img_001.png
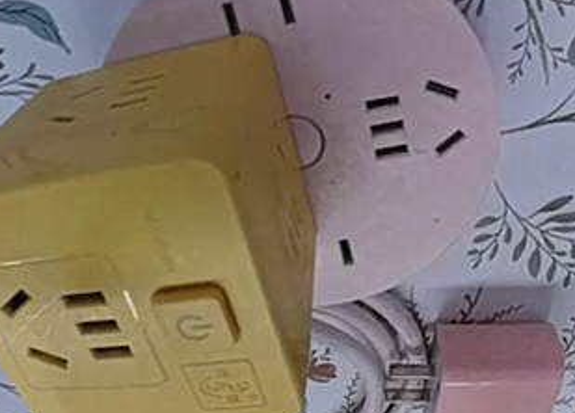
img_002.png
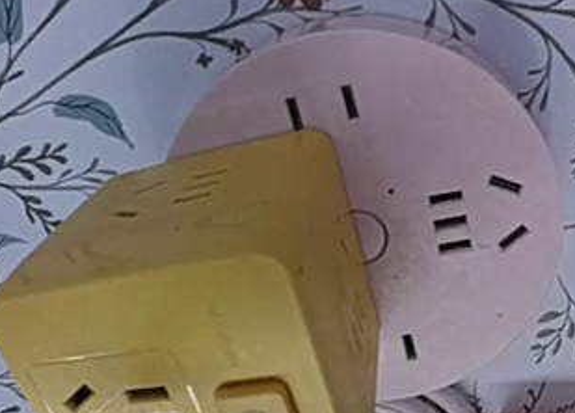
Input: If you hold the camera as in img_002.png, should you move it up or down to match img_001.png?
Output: down
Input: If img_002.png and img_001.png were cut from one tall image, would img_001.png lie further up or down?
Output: down
